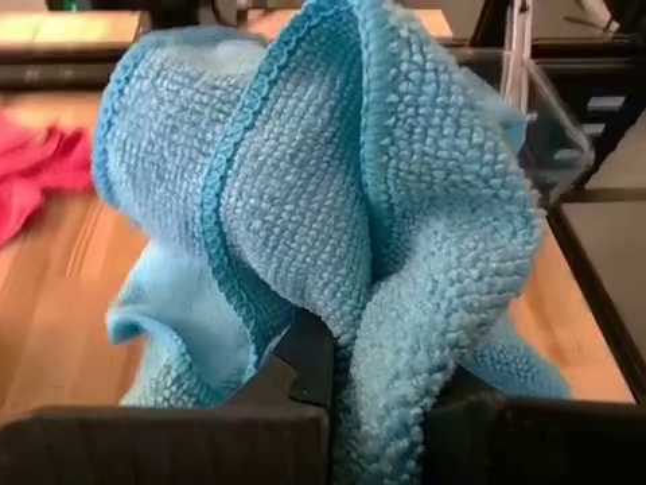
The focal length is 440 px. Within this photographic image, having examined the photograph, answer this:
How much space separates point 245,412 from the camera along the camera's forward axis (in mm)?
36

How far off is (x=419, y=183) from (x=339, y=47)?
0.103 ft

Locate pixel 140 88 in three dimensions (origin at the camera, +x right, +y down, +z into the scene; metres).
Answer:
(-0.043, -0.036, 0.100)

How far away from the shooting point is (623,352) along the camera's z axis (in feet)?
1.126

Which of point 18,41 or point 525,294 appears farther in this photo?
point 18,41

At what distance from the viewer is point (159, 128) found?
98mm

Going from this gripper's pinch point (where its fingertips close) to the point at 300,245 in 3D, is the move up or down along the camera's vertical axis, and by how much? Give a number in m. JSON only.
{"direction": "up", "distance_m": 0.019}

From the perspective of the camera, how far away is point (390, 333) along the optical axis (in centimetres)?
7.8

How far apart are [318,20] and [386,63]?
17 millimetres

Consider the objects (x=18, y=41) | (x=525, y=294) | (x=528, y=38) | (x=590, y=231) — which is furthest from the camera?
(x=590, y=231)

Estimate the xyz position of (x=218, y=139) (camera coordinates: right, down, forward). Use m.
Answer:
(-0.023, -0.022, 0.093)

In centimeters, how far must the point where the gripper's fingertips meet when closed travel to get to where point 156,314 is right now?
4.8

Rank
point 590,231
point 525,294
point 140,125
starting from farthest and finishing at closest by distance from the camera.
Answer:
point 590,231
point 525,294
point 140,125

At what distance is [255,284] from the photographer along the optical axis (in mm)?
99

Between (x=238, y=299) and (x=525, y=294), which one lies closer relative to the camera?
(x=238, y=299)

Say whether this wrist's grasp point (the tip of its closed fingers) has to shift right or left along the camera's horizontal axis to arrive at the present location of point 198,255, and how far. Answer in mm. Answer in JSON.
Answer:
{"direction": "left", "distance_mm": 35}

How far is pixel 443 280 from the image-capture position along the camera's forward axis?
0.079m

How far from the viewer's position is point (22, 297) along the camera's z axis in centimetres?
34.2

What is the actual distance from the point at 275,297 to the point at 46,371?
29.5 centimetres

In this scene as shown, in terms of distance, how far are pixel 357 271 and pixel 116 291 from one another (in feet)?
1.038

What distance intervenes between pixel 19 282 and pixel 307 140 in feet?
1.198

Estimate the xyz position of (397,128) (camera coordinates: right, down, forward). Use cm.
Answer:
(1.4, -2.2, 8.4)

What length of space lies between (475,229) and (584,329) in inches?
13.14

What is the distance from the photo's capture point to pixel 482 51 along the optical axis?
406 millimetres

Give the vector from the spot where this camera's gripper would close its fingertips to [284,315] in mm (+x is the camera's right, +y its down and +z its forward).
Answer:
(-14, -3, -10)

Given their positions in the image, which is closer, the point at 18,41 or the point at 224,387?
the point at 224,387

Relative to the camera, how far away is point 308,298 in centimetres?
9.0
